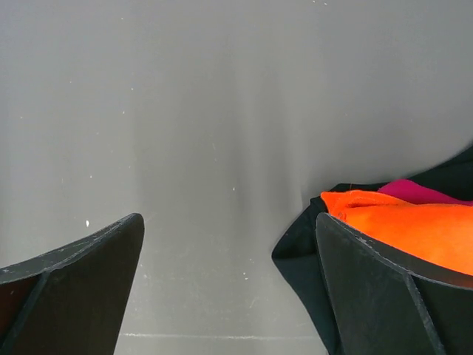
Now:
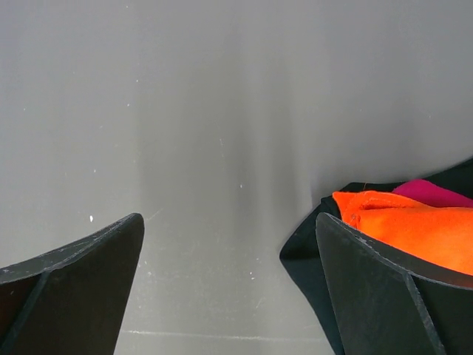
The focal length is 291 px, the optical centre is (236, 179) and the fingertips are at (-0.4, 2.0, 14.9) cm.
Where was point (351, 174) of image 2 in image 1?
[339, 176]
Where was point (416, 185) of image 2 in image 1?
[399, 184]
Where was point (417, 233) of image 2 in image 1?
[399, 228]
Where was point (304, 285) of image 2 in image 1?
[295, 283]
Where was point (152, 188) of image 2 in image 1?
[148, 192]
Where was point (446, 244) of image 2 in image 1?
[426, 238]
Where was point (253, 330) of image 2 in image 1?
[248, 329]
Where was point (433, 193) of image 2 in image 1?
[415, 191]
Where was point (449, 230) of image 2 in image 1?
[429, 225]
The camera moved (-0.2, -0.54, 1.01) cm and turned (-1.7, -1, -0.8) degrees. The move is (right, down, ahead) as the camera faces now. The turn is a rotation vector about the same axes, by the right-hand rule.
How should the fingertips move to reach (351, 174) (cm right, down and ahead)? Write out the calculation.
In image 1: (339, 176)
Lens distortion: small
Without the rotation = (339, 176) rotated by (1.7, 1, 0.8) degrees = (345, 169)
Disparity in x = 345 − 351 = -6 px, too small to triangulate
Depth by eye ≈ 26.5 cm
Right of the camera = (x − centre x) × depth / focal length = (351 − 236) × 26.5 / 291 = 10.5 cm
Down from the camera = (y − centre y) × depth / focal length = (174 − 179) × 26.5 / 291 = -0.5 cm
From the fingertips = (right, down, depth) − fingertips = (10.5, -0.5, 26.5) − (-0.4, 2.0, 14.9) = (10.9, -2.5, 11.6) cm
Would closing now pinch that exact spot? no
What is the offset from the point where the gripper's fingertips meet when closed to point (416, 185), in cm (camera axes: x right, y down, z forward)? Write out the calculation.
In image 1: (399, 184)
Lens distortion: small
Without the rotation = (399, 184) rotated by (1.7, 1, 0.8) degrees = (406, 178)
Disparity in x = 406 − 416 = -10 px
Pixels from centre = 406 − 236 = 170 px
Depth = (focal length × move right − pixels from centre × move ahead) / disparity = (291 × (-0.2) − 170 × 1.01) / (-10) = (-58.2 − 171.7) / (-10) = -229.9 / (-10) = 23.0 cm
Right of the camera ≈ 14.4 cm
Down from the camera ≈ 0.4 cm
From the fingertips = (right, down, depth) − fingertips = (14.4, 0.4, 23.0) − (-0.4, 2.0, 14.9) = (14.8, -1.6, 8.1) cm
Would closing now pinch that exact spot? no
